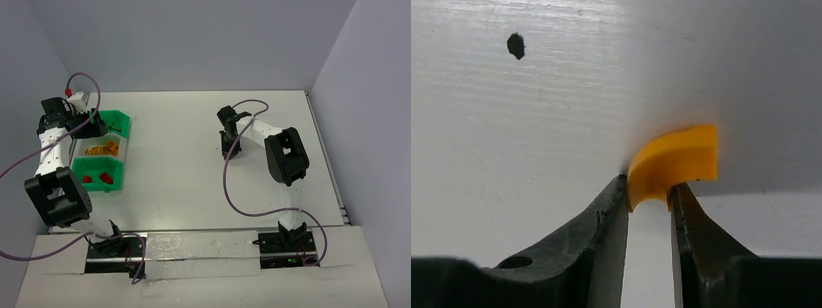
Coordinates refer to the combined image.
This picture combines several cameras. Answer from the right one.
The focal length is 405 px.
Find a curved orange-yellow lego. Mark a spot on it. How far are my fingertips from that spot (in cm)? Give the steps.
Where the fingertips would meet: at (649, 187), depth ≈ 14.9 cm
Curved orange-yellow lego: at (676, 158), depth ≈ 13.1 cm
Forward = object depth − fingertip depth = 13.1 − 14.9 = -1.8 cm
Right of the fingertips ≈ 0.9 cm
Down from the fingertips ≈ -1.2 cm
Distance = √(forward² + right² + down²) = √((-1.8)² + 0.9² + (-1.2)²) = 2.3 cm
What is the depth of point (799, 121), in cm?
12.5
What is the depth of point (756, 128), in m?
0.128
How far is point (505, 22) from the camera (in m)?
0.113
